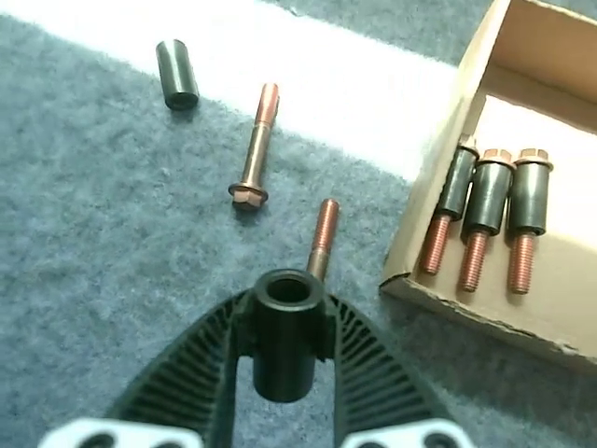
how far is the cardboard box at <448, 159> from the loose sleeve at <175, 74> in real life 14.7 centimeters
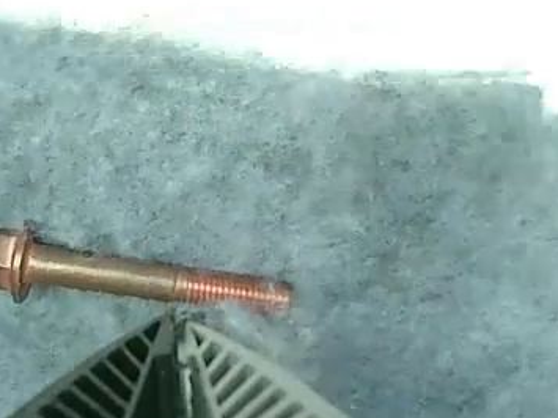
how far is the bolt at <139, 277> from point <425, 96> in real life 7.9 centimeters
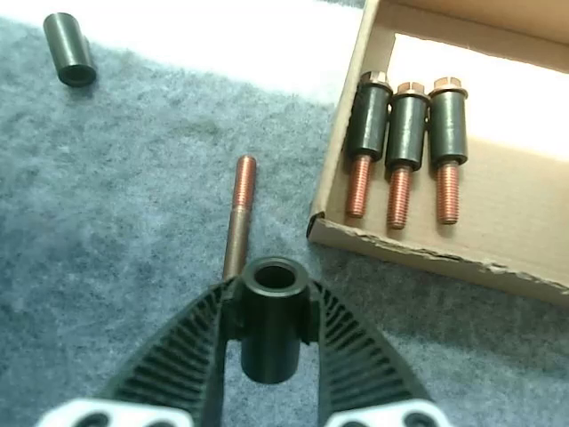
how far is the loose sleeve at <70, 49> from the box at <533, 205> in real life 24.8 centimeters
